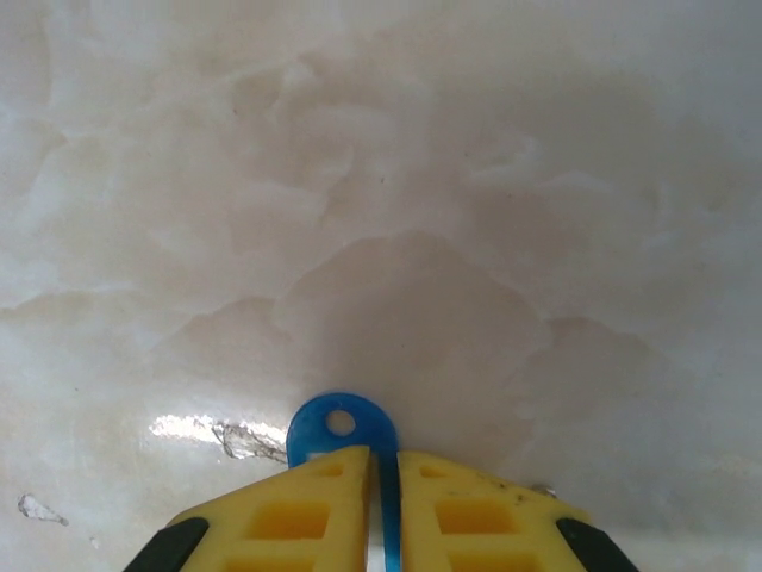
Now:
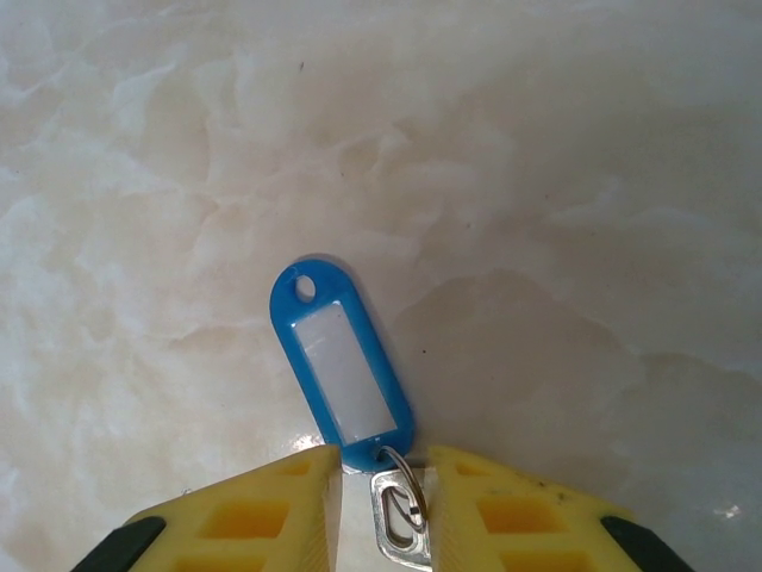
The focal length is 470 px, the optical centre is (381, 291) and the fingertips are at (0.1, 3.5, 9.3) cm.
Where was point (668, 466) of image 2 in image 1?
[567, 426]
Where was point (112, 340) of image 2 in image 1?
out of view
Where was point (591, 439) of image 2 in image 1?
[498, 403]
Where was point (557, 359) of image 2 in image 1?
[469, 325]
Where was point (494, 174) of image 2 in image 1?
[412, 125]
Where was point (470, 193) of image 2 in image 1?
[386, 145]
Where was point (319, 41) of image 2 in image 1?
out of view
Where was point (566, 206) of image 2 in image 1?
[484, 166]
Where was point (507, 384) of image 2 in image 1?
[418, 351]
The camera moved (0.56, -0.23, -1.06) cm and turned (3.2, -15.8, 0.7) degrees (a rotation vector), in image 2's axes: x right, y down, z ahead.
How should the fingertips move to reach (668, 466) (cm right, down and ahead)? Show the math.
Same point in image 1: (567, 426)
Lens distortion: small
Corrected for the turn = (567, 426) rotated by (-3.2, 15.8, -0.7) degrees = (749, 478)
Shift in x = 749 − 668 = 81 px
Pixels from centre = 749 − 381 = 368 px
Depth = (focal length × move right − pixels from centre × move ahead) / shift = (470 × 0.56 − 368 × (-1.06)) / 81 = (263.2 − (-390.08)) / 81 = 653.28 / 81 = 8.1 cm
Right of the camera = (x − centre x) × depth / focal length = (668 − 381) × 8.1 / 470 = 4.9 cm
Down from the camera = (y − centre y) × depth / focal length = (466 − 291) × 8.1 / 470 = 3.0 cm
Offset = (right, down, depth) − fingertips = (4.9, 3.0, 8.1) − (0.1, 3.5, 9.3) = (4.8, -0.5, -1.2) cm
Between the fingers? maybe
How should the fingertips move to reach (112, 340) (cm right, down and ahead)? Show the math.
Same point in image 1: out of view, so can't triangulate
Depth ≈ 13.0 cm
Right of the camera = (x − centre x) × depth / focal length = (112 − 381) × 13.0 / 470 = -7.4 cm
Down from the camera = (y − centre y) × depth / focal length = (340 − 291) × 13.0 / 470 = 1.4 cm
Offset = (right, down, depth) − fingertips = (-7.4, 1.4, 13.0) − (0.1, 3.5, 9.3) = (-7.5, -2.1, 3.7) cm
Between the fingers? no
